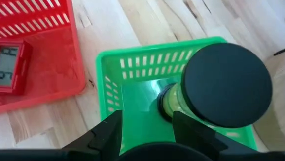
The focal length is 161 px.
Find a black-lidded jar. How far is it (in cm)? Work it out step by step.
Position in the image: (226, 85)
Opposite edges: (180, 80), (272, 90)
Span in the image = √((272 − 180)² + (90 − 80)²) = 93 px
True span ≈ 4.4 cm
Distance = focal length × true span ÷ span in the image = 161 × 4.4 ÷ 93 = 7.6 cm
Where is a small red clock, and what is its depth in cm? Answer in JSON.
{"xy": [4, 66], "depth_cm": 17.9}
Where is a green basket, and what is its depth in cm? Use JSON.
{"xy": [138, 99], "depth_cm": 18.2}
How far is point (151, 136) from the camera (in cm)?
17.4
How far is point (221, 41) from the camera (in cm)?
13.4
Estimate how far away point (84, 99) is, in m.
0.18
